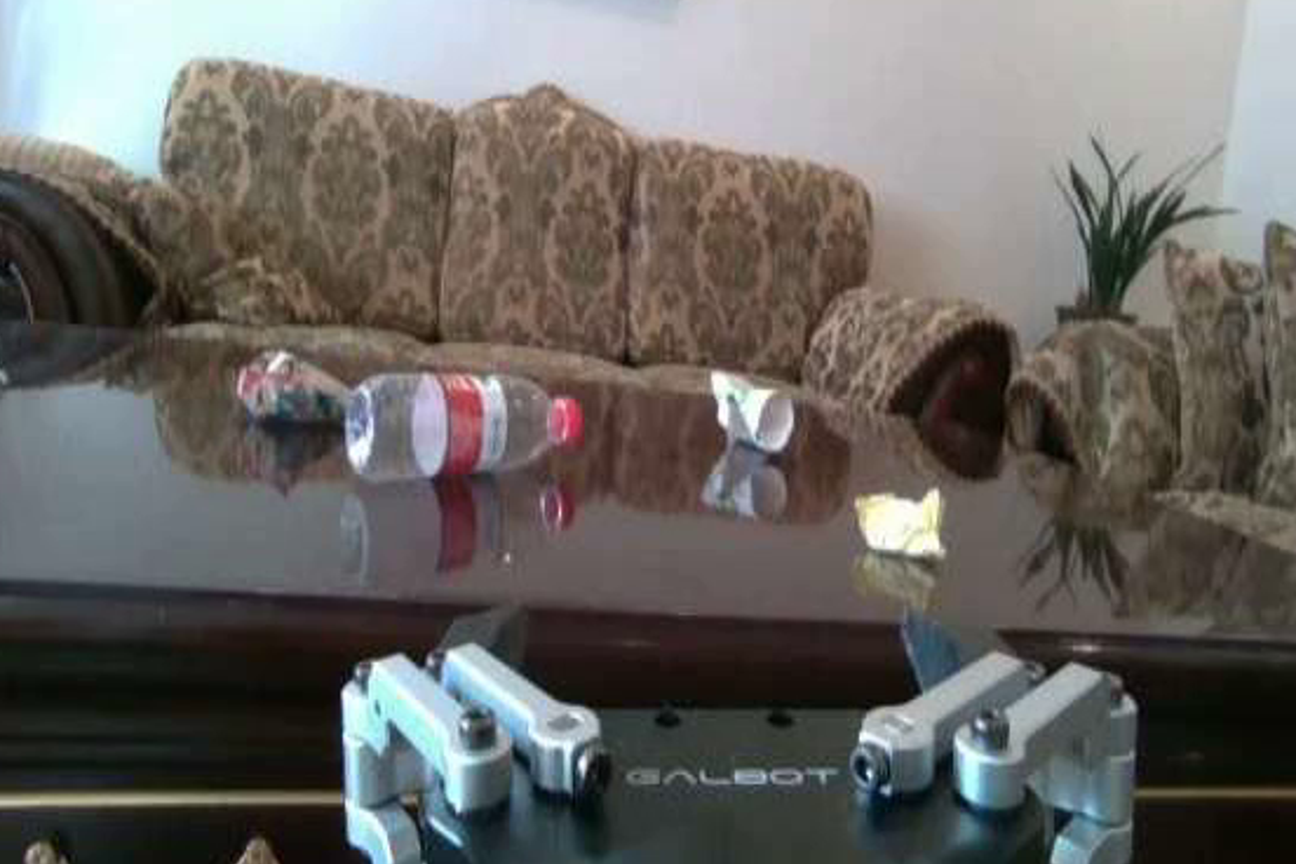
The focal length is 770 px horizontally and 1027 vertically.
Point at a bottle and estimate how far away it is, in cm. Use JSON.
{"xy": [416, 426], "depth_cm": 61.1}
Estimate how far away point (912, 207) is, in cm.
279.0
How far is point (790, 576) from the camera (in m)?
0.557
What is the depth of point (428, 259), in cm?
218.3
